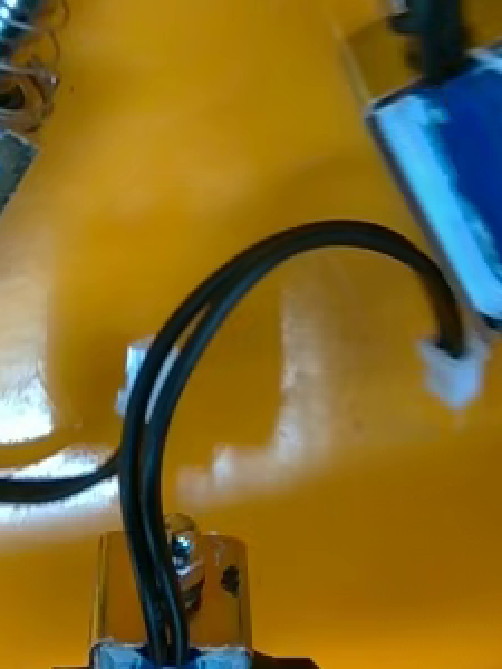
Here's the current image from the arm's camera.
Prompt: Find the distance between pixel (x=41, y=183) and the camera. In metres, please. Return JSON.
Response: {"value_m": 0.088}

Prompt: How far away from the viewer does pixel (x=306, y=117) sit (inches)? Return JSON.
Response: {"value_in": 3.4}

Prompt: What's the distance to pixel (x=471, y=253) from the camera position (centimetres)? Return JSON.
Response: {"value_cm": 8.1}

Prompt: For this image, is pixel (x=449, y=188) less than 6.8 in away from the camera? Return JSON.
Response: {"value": true}

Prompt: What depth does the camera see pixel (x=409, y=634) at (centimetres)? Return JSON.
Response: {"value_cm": 14.0}

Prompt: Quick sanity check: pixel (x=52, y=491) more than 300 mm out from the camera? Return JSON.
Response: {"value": false}

